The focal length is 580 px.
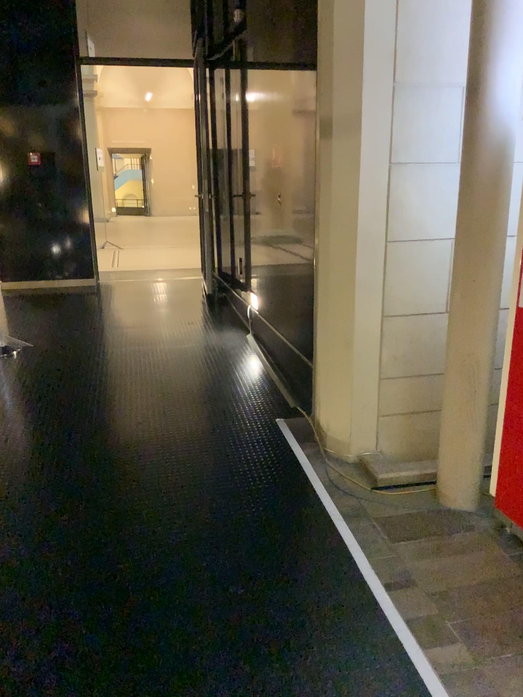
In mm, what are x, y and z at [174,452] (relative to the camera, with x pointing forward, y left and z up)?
(3150, 469, -606)

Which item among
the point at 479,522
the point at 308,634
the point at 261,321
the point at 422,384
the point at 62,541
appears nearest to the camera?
the point at 308,634

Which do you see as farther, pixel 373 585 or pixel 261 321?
pixel 261 321

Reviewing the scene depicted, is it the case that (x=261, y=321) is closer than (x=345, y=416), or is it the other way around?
(x=345, y=416)

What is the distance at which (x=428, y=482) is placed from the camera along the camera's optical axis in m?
3.08

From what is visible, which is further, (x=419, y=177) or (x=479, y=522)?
(x=419, y=177)

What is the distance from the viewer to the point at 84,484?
2850 mm

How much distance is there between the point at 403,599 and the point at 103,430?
1.93 m

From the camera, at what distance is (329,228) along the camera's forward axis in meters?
3.07

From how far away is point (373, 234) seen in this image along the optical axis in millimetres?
3027

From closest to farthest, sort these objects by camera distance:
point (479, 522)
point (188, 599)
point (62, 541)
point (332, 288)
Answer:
point (188, 599) < point (62, 541) < point (479, 522) < point (332, 288)

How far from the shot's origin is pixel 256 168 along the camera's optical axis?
13.7ft

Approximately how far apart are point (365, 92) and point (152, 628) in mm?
2521

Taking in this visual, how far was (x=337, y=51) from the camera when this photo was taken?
2871mm

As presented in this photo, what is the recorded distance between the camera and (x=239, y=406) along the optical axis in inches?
146

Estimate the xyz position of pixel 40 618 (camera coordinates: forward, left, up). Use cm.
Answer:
(204, 77, -98)

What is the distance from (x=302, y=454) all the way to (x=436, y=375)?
2.98ft

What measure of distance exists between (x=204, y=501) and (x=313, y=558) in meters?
0.63

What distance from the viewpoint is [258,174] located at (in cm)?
417

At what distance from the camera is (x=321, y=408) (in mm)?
3412

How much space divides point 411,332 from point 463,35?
1.52 meters

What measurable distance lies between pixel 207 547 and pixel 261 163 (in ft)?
9.01

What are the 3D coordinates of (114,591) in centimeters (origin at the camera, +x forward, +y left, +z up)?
(217, 55, -94)
